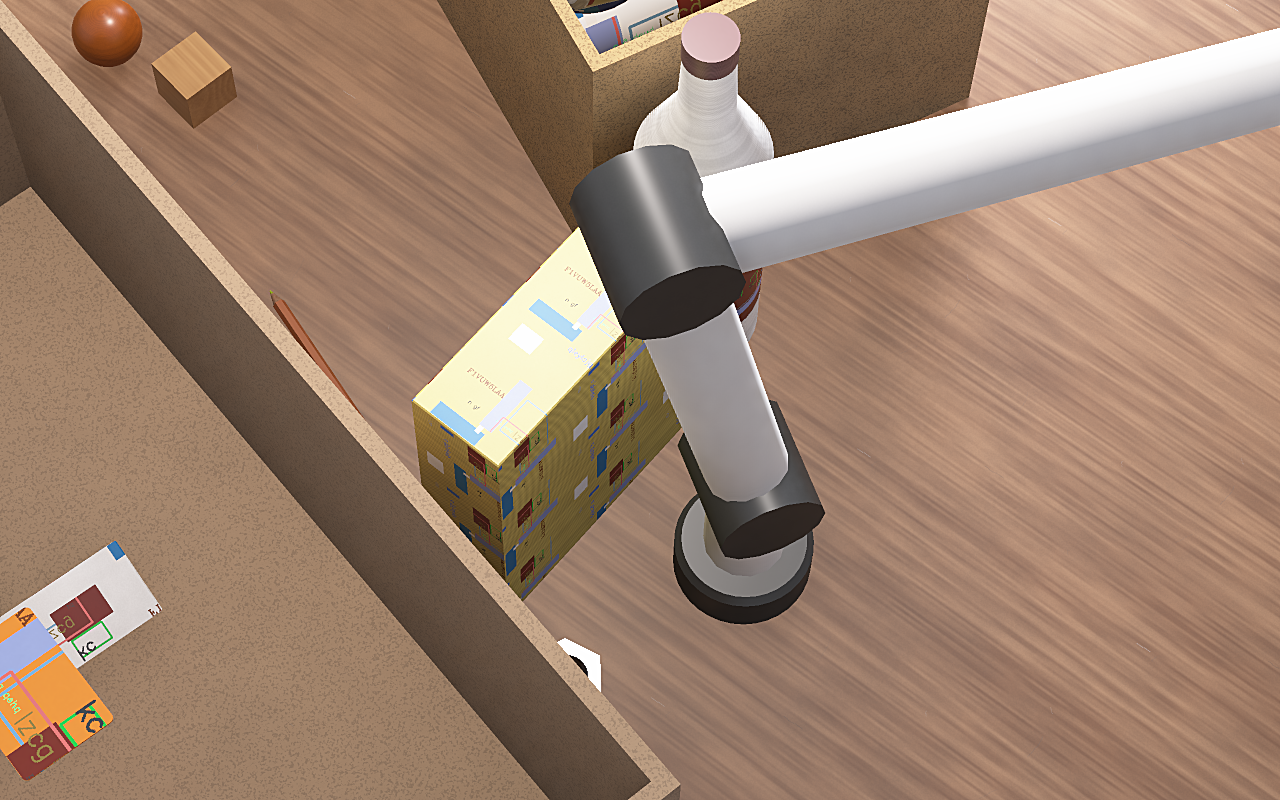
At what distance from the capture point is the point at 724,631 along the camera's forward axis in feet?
5.742

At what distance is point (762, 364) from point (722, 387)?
337mm

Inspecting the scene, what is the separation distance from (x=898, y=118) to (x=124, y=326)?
48.1 centimetres

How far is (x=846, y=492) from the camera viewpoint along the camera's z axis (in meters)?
1.789

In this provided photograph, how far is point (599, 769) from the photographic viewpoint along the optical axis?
5.104 feet

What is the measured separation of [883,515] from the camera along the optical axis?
1.783 meters

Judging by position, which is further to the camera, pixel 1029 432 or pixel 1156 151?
pixel 1029 432

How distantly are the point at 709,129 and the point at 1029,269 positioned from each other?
314 millimetres

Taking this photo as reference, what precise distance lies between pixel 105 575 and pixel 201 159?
0.982ft

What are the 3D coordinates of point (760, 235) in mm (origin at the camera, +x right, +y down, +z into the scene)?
(54, -73, 1381)

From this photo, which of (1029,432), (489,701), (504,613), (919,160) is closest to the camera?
(919,160)

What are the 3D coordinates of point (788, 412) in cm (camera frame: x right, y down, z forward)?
(8.7, 0.7, 181.0)

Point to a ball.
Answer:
[106,32]

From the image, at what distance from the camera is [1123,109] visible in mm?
1459

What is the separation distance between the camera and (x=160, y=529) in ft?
5.805

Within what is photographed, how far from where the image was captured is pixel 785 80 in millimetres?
1769

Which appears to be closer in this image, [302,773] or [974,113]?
[974,113]

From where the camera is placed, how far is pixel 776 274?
1850 mm

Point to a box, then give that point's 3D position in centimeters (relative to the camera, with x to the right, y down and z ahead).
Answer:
(541, 420), at (-5.0, 1.0, 157.9)
